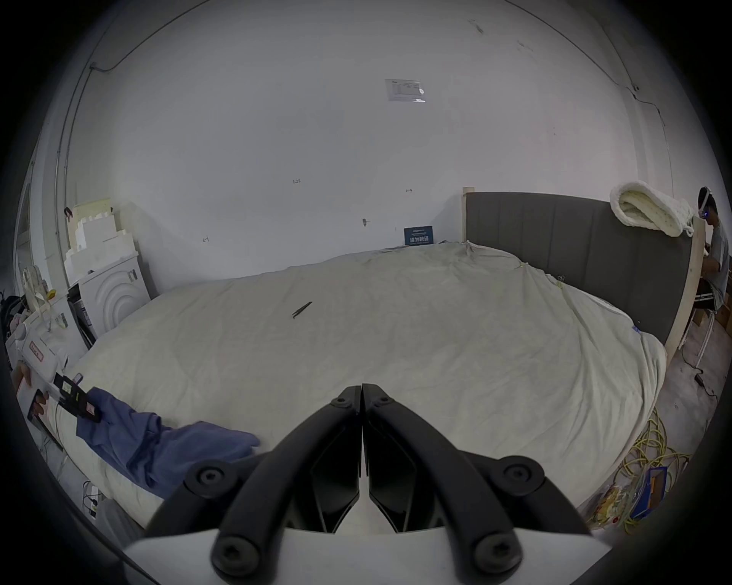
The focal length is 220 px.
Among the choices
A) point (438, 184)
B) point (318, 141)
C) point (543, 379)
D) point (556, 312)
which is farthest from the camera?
point (438, 184)

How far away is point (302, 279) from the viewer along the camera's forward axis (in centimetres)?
89.6

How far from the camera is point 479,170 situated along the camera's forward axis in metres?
1.089

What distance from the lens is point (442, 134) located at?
0.993 meters

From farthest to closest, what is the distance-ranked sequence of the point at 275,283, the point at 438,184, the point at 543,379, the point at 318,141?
1. the point at 438,184
2. the point at 318,141
3. the point at 275,283
4. the point at 543,379

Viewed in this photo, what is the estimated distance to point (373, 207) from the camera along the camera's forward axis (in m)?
1.138

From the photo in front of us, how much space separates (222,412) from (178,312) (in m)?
0.699

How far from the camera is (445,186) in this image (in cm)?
112.2

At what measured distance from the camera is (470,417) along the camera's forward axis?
0.853 ft

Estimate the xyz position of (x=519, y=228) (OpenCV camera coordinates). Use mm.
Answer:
(598, -252, 683)

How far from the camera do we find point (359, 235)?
1189mm

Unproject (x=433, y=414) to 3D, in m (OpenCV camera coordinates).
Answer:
(0.100, 0.180, 0.280)

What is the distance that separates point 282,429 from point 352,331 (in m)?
0.270

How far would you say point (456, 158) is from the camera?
105.6 centimetres

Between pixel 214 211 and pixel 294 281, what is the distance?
2.447ft

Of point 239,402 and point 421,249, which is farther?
point 421,249

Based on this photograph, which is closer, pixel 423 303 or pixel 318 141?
pixel 423 303

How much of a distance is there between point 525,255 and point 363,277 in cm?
63.7

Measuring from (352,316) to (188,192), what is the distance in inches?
51.72

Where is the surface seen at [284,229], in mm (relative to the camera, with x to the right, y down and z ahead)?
(-453, -358, 1124)

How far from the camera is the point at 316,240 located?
46.01 inches

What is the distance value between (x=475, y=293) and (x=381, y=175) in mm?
845

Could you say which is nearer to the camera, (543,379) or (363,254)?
(543,379)
